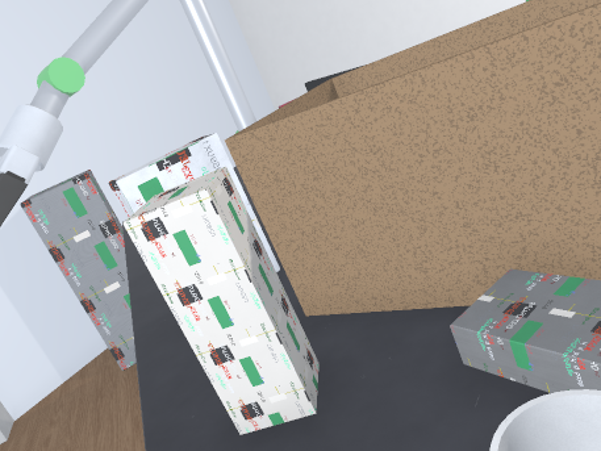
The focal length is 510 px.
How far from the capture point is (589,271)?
1.338 feet

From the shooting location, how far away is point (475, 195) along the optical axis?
0.422m

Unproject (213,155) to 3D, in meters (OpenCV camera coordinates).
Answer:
(-0.118, -0.094, 0.682)

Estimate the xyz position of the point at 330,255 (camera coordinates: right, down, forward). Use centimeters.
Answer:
(3.1, 3.1, 52.5)

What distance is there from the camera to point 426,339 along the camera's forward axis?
45.3 cm

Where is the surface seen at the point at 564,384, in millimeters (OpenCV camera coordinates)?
(171, 103, 330)

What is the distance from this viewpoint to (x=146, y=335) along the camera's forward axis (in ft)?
2.366

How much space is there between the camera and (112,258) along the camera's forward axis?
2.471m

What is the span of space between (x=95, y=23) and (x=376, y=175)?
561 mm

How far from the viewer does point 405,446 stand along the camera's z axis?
1.156 ft

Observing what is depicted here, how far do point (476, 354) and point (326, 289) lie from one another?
19.7 centimetres

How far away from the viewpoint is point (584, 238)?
398mm

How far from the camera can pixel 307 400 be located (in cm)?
41.6

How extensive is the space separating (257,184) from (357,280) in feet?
0.472

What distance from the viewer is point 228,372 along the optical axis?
41.2 centimetres
